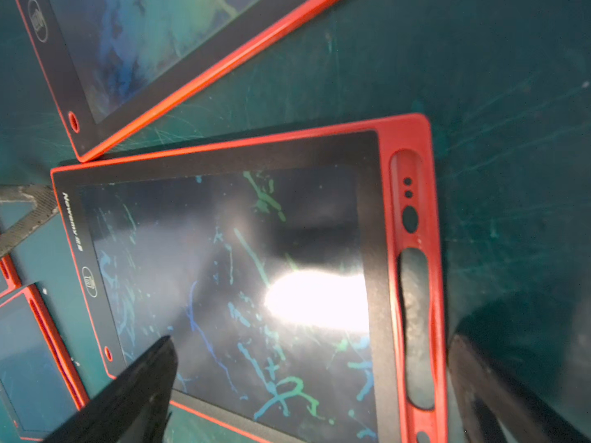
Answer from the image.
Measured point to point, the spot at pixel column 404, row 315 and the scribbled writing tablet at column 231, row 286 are 0.08 meters apart.
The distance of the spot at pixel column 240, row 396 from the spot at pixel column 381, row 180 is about 0.13 meters.
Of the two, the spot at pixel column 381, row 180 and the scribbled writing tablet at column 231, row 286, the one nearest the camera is the spot at pixel column 381, row 180.
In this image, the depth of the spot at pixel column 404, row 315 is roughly 0.10 meters.
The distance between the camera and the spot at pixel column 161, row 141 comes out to 0.13 meters.
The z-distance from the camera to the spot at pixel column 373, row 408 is 0.12 meters.
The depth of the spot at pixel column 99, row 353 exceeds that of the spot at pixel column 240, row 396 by 0.07 meters.
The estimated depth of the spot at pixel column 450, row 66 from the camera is 0.07 meters.
